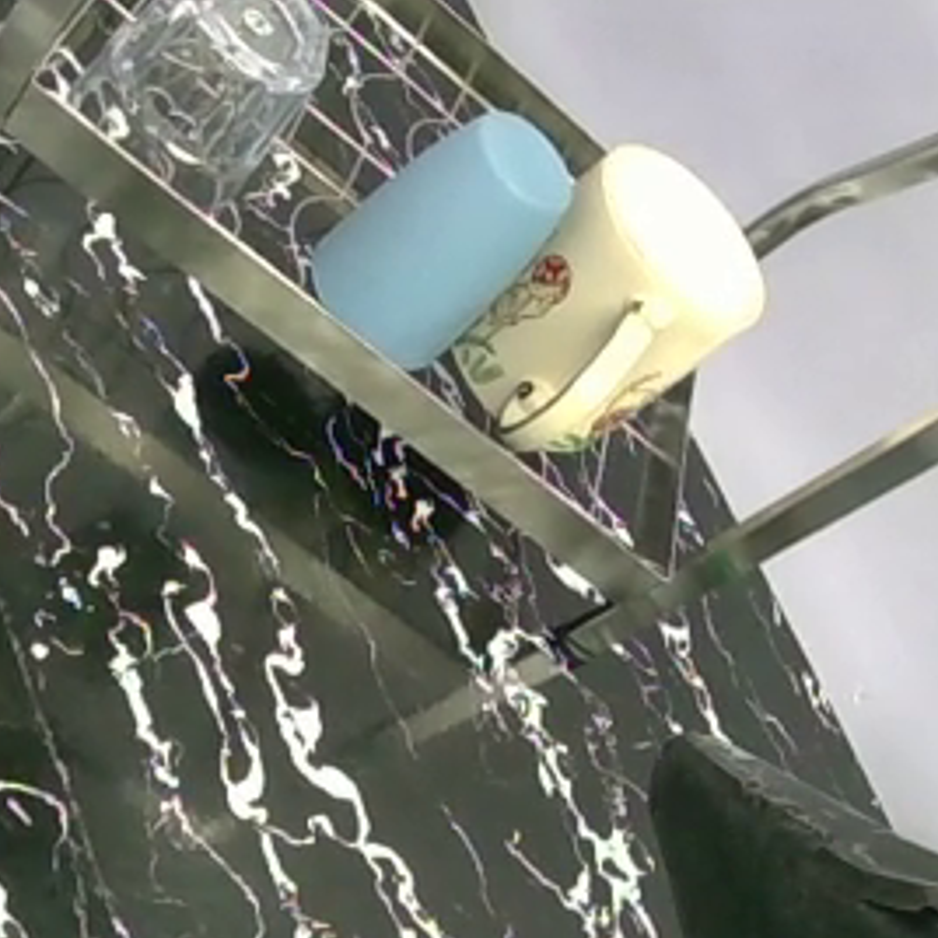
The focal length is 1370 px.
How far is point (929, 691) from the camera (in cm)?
83.5
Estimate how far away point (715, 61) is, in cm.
87.2
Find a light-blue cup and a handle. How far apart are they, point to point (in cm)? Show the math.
Light-blue cup: at (463, 218), depth: about 56.9 cm
Handle: at (635, 334), depth: about 58.4 cm
Offset across the image: about 8.8 cm
Depth offset = 58.4 - 56.9 = 1.5 cm
Distance = sqrt(offset across the image^2 + depth offset^2) = sqrt(8.8^2 + 1.5^2) = 8.9 cm
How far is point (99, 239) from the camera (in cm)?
63.3
